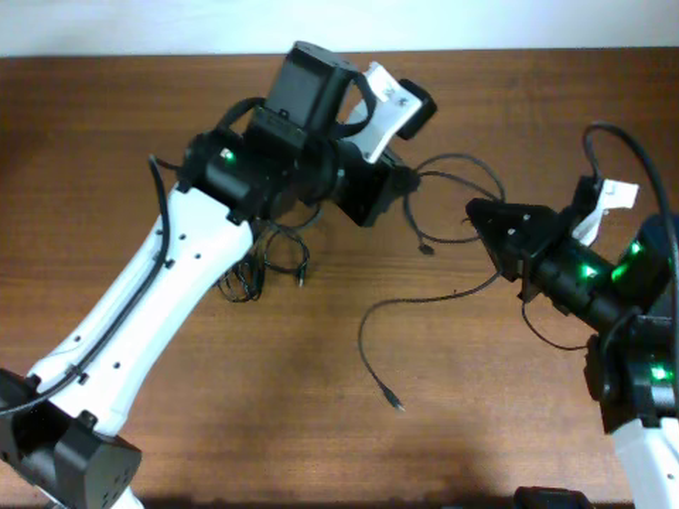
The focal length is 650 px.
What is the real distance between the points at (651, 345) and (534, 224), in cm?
14.7
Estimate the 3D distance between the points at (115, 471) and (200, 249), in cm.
16.6
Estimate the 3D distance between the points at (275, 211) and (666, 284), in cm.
29.8
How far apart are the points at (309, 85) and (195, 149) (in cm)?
10.0
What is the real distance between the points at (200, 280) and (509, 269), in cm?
31.8
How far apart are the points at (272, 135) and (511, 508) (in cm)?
48.9
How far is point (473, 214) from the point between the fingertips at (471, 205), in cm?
1.5
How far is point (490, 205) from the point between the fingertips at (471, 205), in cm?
2.0
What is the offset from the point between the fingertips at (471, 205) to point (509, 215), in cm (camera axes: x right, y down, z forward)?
3.1, 1.2, -2.4
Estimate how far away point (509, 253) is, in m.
0.592
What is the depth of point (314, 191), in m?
0.573
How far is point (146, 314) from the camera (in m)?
0.441
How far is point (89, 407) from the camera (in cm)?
41.9
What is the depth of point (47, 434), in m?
0.471
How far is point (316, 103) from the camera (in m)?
0.508
